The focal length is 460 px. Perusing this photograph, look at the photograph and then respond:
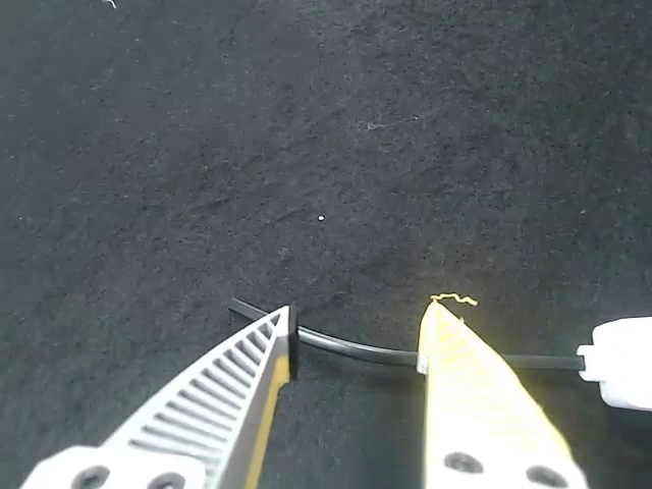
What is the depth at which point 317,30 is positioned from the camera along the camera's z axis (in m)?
0.23

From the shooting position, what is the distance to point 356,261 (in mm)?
188

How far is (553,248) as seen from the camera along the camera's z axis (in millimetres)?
181

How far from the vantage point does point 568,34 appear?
8.48 inches

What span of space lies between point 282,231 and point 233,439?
4.73 inches

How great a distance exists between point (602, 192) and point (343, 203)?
0.341 ft

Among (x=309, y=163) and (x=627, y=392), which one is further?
(x=309, y=163)

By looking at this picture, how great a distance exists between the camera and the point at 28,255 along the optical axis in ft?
0.67

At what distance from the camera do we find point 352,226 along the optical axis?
0.19 metres

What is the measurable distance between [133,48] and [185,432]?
21.6 centimetres

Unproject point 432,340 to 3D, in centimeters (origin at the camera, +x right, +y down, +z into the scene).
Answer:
(2.8, 2.5, 11.3)

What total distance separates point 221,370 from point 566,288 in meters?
0.14

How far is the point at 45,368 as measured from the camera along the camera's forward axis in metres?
0.19

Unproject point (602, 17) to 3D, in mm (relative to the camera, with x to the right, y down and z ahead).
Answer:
(135, -104, 217)

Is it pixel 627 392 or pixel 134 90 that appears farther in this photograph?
pixel 134 90

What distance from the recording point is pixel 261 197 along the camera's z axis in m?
0.20

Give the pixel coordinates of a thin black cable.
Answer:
(357, 349)

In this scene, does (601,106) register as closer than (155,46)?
Yes
